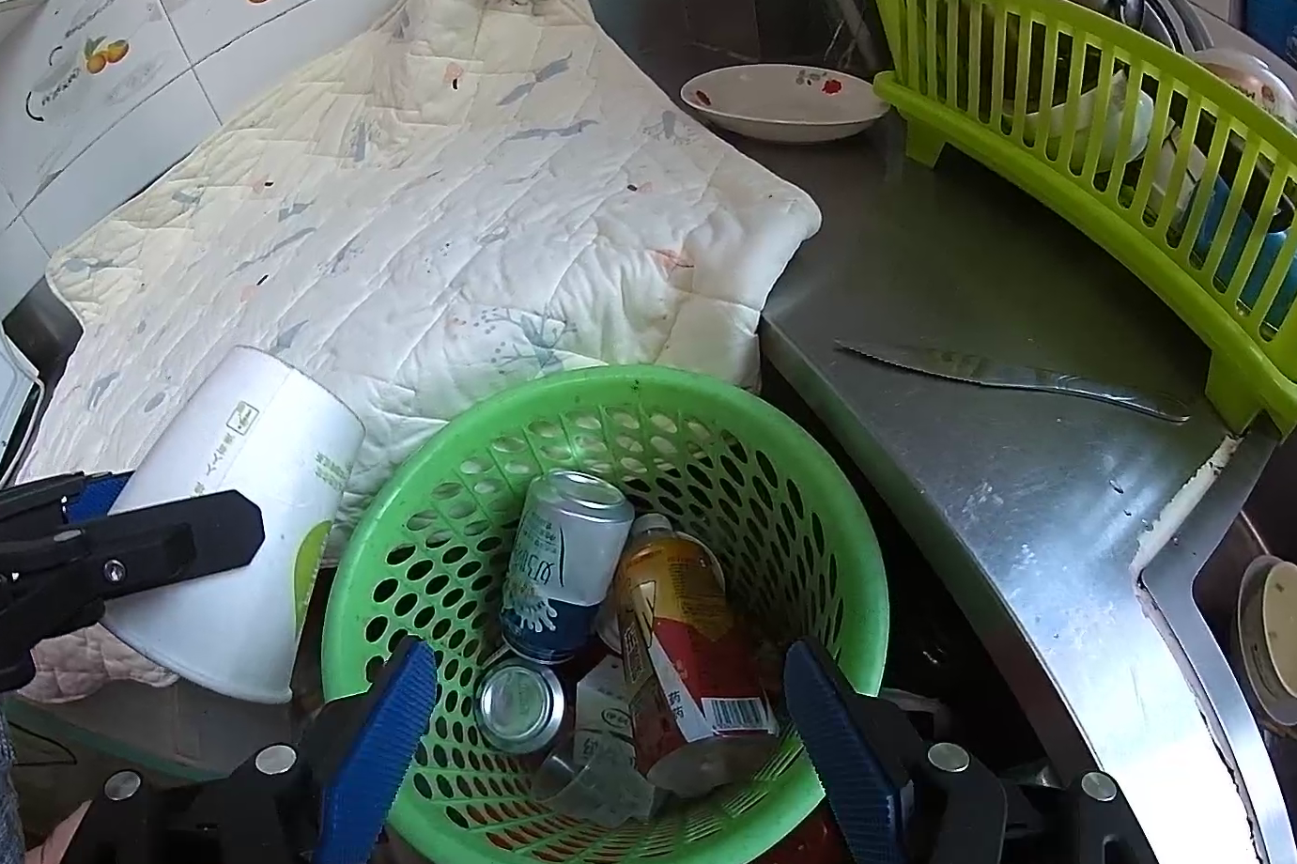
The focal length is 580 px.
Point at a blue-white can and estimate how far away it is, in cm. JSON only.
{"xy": [573, 527], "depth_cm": 32.2}
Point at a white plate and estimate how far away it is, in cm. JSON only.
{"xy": [787, 103], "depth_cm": 43.0}
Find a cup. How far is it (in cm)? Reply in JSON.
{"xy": [266, 434], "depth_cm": 12.7}
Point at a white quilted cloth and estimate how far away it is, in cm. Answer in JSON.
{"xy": [469, 205], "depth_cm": 39.4}
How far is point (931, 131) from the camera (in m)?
0.32
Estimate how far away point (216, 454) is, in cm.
12.0
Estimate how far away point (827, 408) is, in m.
0.26
